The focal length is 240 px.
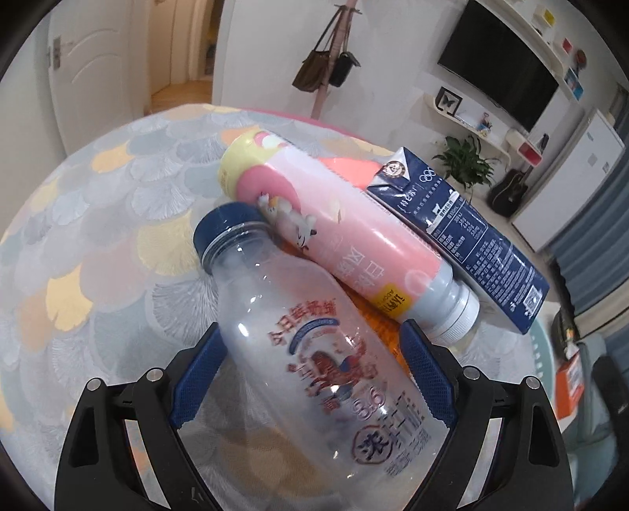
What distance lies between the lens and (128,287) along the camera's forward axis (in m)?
0.115

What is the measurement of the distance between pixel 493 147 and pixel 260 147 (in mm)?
2231

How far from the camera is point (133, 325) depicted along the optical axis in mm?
106

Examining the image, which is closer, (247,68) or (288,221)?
(288,221)

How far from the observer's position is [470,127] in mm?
1307

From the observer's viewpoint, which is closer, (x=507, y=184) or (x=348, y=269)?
(x=348, y=269)

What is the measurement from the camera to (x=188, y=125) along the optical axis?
210 millimetres

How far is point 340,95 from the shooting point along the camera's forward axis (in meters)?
1.312

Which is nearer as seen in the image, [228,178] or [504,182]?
[228,178]

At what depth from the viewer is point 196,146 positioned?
7.64 inches

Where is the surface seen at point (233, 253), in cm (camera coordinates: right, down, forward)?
(-3.6, -0.3, 10.2)

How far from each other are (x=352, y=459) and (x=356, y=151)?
26.5cm

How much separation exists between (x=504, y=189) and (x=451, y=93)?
1134 mm

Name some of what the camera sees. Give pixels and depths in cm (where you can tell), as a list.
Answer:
- dark blue milk carton (471, 236): 10.3 cm
- clear plastic bottle (315, 353)
- orange wrapper (377, 319): 12.7 cm
- pink bottle (334, 228): 11.1 cm

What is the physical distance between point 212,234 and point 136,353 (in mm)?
81

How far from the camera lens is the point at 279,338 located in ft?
0.264

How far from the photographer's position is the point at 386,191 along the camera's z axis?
0.377 ft

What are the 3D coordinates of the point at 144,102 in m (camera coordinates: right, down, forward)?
(-1.560, -1.435, 1.422)
